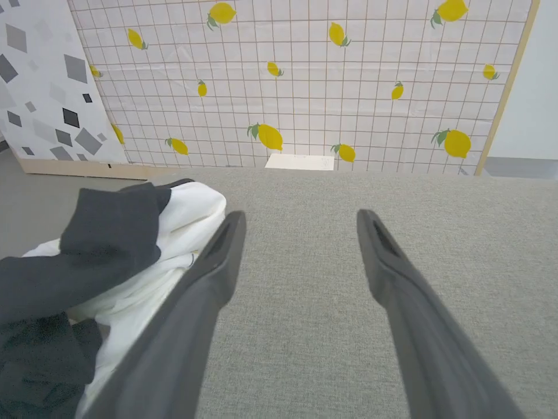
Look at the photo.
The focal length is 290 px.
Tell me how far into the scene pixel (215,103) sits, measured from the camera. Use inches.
I'd estimate 36.2 in.

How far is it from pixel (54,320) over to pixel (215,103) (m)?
roughly 0.858 m

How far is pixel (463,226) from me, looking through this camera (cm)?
Close to 30.7 cm.

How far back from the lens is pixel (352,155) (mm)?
Looks like 938 mm.

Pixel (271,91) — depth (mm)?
About 864 mm.

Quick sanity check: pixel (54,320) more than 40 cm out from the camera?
No

